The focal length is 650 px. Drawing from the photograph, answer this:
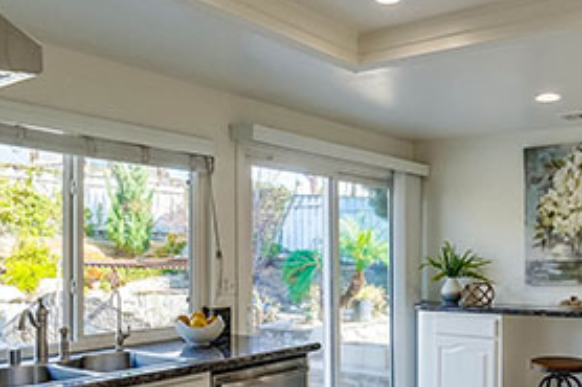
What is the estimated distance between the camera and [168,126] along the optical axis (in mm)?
3610

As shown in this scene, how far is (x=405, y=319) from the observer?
4.99 metres

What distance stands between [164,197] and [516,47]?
6.39 ft

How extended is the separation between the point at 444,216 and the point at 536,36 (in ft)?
8.75

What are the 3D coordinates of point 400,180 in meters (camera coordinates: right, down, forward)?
(0.87, -0.09, 5.06)

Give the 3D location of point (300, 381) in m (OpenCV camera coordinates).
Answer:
(0.05, 0.96, 3.26)

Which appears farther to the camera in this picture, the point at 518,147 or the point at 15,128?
the point at 518,147

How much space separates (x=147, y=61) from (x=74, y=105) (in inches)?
16.0

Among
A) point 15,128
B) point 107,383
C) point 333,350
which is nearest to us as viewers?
point 107,383

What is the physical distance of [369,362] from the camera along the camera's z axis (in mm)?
4775

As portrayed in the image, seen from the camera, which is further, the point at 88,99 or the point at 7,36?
the point at 88,99

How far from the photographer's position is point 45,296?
3.11 meters

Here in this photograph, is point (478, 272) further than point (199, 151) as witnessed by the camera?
Yes

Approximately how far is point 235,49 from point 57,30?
2.36ft

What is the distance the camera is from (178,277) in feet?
12.0

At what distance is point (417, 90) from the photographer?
3707 mm

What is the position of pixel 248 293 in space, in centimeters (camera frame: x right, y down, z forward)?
(-24, 60, 390)

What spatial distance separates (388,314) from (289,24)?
2764 mm

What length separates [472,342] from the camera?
174 inches

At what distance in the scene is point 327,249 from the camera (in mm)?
4545

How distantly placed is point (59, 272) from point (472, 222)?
311 cm

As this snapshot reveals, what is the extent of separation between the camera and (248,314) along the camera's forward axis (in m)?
3.88

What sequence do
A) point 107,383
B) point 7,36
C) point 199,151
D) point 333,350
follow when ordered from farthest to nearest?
point 333,350 → point 199,151 → point 107,383 → point 7,36
